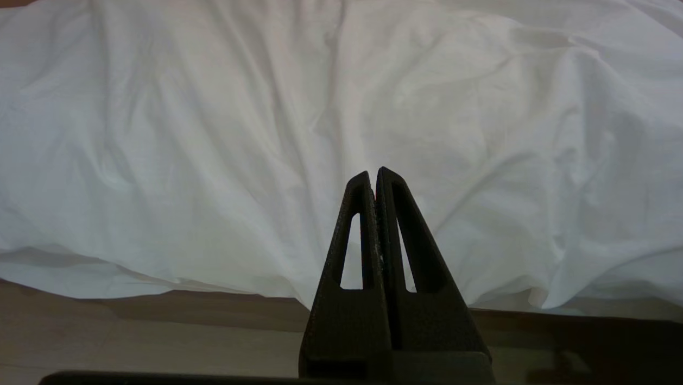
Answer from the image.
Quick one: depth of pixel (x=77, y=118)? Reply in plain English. The range from the camera to pixel (x=77, y=118) is 42.4 cm.
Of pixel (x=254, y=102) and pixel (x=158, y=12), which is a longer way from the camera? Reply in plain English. Between pixel (x=254, y=102) and pixel (x=158, y=12), the greater distance from the camera belongs to pixel (x=158, y=12).
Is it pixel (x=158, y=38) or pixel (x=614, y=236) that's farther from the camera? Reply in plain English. Measured from the camera, the farther of pixel (x=158, y=38) and pixel (x=614, y=236) is pixel (x=158, y=38).
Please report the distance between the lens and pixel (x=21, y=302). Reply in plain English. The depth of pixel (x=21, y=302) is 93.7 cm.
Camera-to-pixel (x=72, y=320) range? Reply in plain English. The depth of pixel (x=72, y=320) is 88.7 cm.
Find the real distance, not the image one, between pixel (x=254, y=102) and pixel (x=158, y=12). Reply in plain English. Measured point to point, pixel (x=254, y=102) and pixel (x=158, y=12) are 26.4 cm apart.
